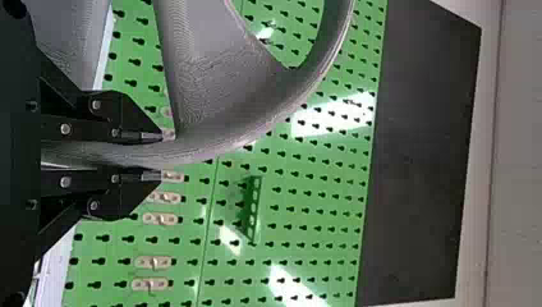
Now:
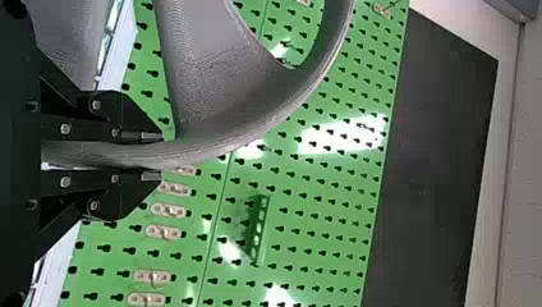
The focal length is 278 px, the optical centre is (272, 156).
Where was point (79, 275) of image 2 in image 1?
[81, 266]
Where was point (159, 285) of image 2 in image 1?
[160, 270]
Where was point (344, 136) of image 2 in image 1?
[332, 113]
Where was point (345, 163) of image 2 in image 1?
[335, 139]
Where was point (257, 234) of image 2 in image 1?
[252, 214]
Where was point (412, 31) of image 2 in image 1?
[394, 3]
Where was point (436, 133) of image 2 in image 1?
[423, 105]
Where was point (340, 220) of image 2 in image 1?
[333, 196]
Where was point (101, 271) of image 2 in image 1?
[102, 261]
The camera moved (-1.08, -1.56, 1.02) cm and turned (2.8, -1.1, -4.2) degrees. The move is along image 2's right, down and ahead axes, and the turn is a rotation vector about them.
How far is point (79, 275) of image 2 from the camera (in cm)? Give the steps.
Same point in image 1: (81, 266)
Lens distortion: small
Corrected for the turn = (81, 266) rotated by (-2.8, 1.1, 4.2) degrees = (77, 266)
Parallax in y = 266 − 275 = -9 px, too small to triangulate
Estimated depth ≈ 56.4 cm
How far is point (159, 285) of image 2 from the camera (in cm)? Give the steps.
Same point in image 1: (160, 270)
Lens distortion: small
Corrected for the turn = (160, 270) rotated by (-2.8, 1.1, 4.2) degrees = (155, 277)
Parallax in y = 277 − 285 = -8 px, too small to triangulate
Estimated depth ≈ 62.1 cm
